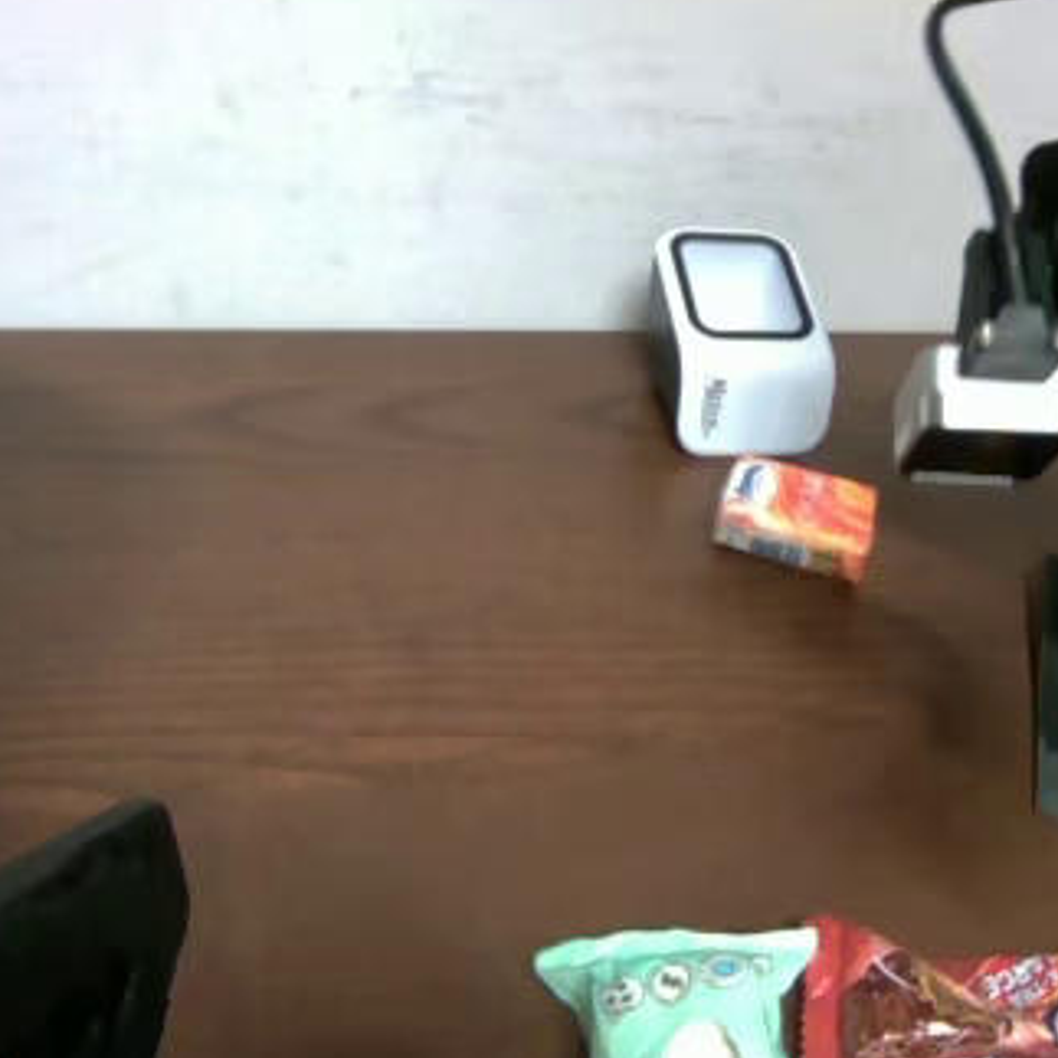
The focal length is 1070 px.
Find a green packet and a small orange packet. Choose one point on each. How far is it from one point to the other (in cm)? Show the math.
Green packet: pixel (669, 994), depth ≈ 30.3 cm
Small orange packet: pixel (794, 515), depth ≈ 51.6 cm
Offset across the image ≈ 14.3 cm
Depth offset = 51.6 − 30.3 = 21.3 cm
Distance = √(offset across the image² + depth offset²) = √(14.3² + 21.3²) = 25.7 cm
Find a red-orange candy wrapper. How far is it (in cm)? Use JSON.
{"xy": [912, 1013], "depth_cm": 33.3}
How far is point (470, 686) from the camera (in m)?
0.425
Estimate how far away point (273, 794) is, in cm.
36.9
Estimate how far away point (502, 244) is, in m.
0.644
